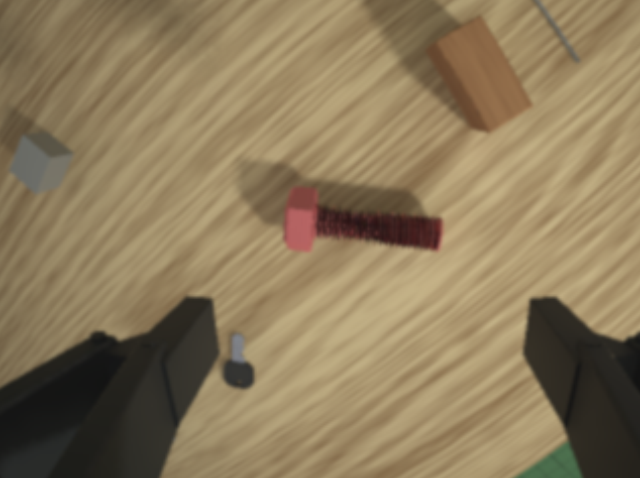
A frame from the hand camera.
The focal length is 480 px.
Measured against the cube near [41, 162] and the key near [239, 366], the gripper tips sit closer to the key.
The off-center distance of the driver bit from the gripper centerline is 10.7 cm right.
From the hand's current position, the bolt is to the left.
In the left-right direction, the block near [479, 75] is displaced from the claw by 5.2 cm right.
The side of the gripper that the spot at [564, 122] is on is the right.
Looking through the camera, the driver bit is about 25.5 cm away.
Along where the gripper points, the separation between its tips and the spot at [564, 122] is 13.9 cm.
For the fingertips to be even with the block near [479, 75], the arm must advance 9.7 cm.
